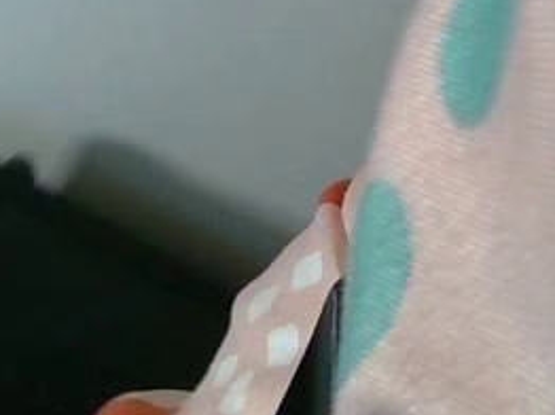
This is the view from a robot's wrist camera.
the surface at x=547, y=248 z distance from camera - 57 mm.
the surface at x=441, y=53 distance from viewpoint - 61 mm.
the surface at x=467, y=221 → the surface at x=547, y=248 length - 6 mm.
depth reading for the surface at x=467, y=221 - 59 mm.
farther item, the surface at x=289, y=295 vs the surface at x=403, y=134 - The surface at x=289, y=295.
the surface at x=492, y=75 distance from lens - 59 mm.
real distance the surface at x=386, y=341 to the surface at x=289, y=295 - 80 mm.
